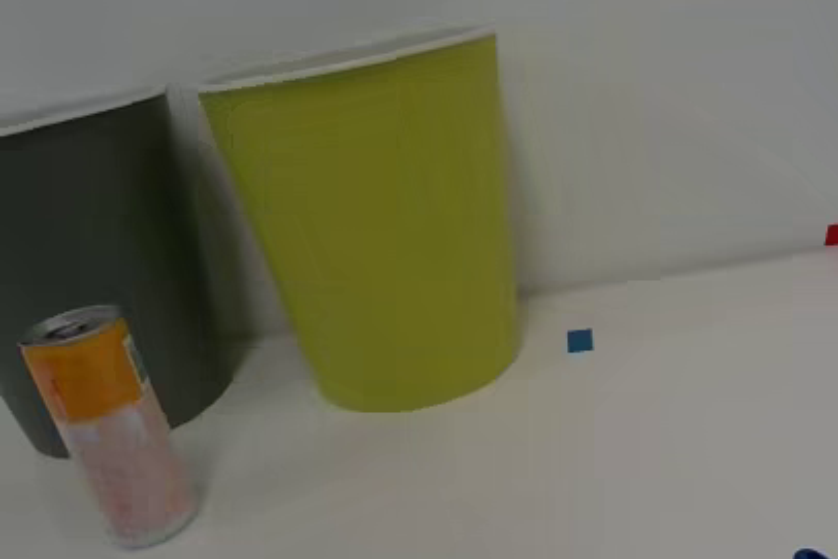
Q: Suppose the gray bin at (98, 203) moved straight down the image without any sideways drift. Would it end up in the left half of the frame?
A: yes
Q: If the camera had to dodge the gray bin at (98, 203), which way should it dodge, right or left?
A: right
